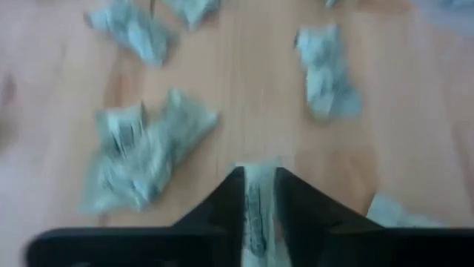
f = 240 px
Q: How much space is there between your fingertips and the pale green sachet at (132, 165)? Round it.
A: 6 cm
